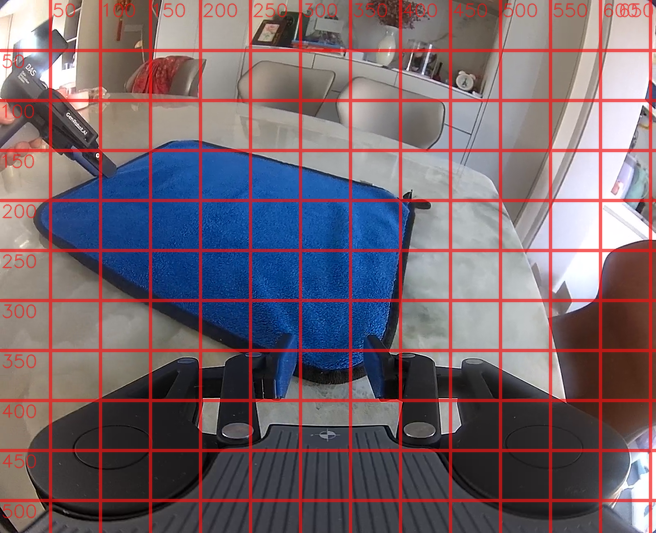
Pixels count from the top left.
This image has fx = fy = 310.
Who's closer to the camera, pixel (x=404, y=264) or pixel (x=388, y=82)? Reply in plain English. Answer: I'd say pixel (x=404, y=264).
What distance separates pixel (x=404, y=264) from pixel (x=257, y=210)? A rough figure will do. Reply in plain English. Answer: Best guess: 0.15 metres.
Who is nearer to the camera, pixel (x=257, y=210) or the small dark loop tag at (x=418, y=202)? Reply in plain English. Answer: pixel (x=257, y=210)
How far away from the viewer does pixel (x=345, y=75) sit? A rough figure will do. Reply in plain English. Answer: 1.26 metres or so.
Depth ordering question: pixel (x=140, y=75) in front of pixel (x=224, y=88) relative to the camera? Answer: Yes
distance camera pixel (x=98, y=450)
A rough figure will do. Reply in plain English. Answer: It's about 0.04 metres away.
